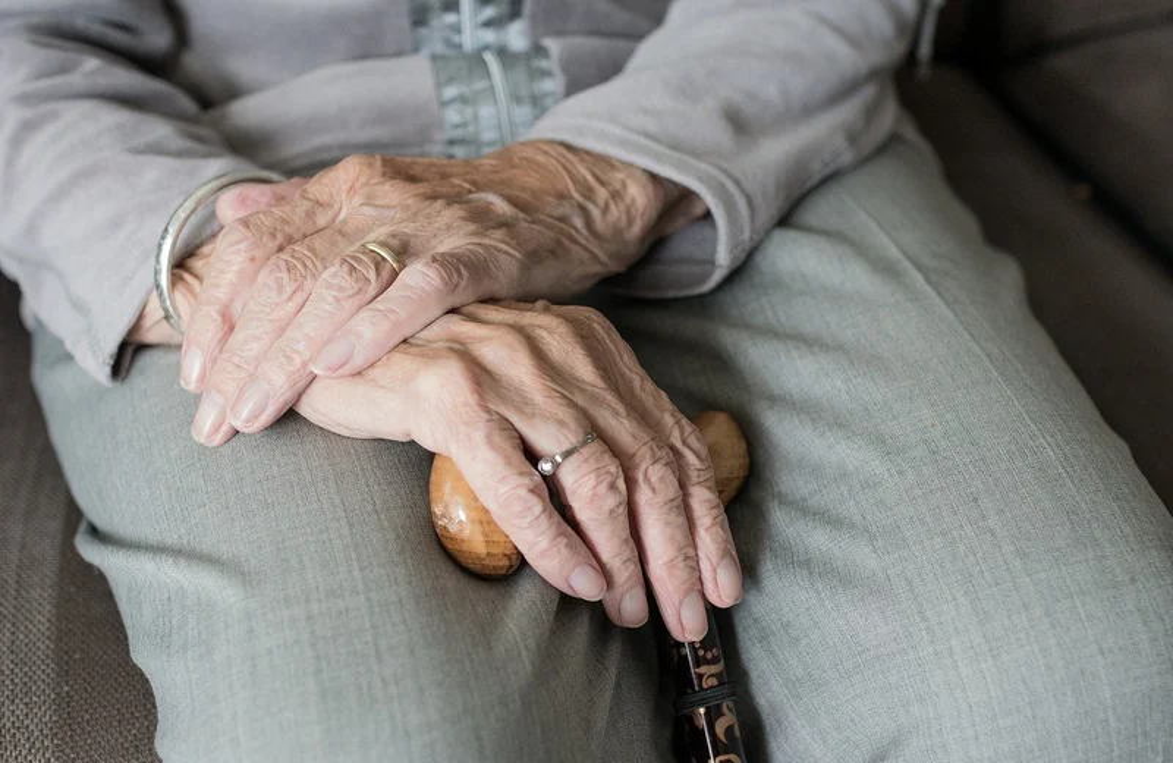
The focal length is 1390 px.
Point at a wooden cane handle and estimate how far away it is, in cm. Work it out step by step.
Location: (502, 552)
Edge pixels: (437, 531), (748, 449)
Apparent size = √((748 - 437)² + (531 - 449)²) = 322 px
True size ≈ 10.9 cm
Distance from the camera = focal length × true size / apparent size = 1390 × 10.9 / 322 = 47.1 cm
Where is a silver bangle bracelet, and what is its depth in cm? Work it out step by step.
Location: (182, 223)
Edge pixels: (156, 292), (241, 170)
Apparent size = √((241 - 156)² + (292 - 170)²) = 149 px
True size ≈ 5.6 cm
Distance from the camera = focal length × true size / apparent size = 1390 × 5.6 / 149 = 52.2 cm
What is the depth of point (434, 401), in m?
0.467
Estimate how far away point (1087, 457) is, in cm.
50.1
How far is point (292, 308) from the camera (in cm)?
48.8
